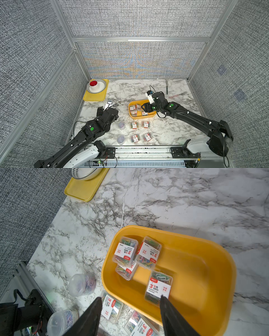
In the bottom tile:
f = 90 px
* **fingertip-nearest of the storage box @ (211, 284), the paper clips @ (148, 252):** paper clips
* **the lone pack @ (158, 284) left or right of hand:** right
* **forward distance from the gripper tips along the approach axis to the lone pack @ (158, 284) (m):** 0.101
